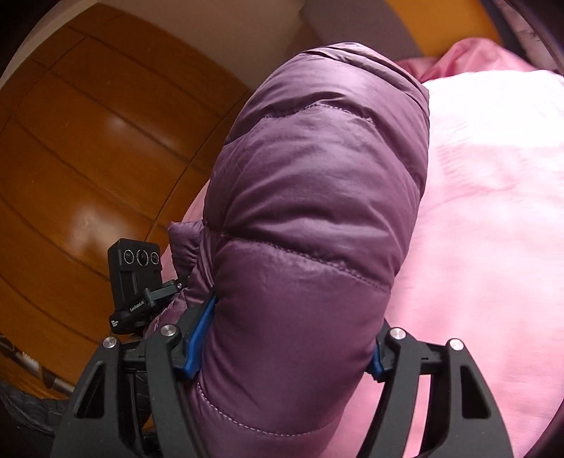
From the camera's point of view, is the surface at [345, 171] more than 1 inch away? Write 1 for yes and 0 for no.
1
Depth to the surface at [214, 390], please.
Approximately 2.7 inches.
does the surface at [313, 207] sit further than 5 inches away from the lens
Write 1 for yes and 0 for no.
0
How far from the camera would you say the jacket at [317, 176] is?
Approximately 2.9 inches.
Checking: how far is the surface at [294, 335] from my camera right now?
Approximately 2.7 inches.
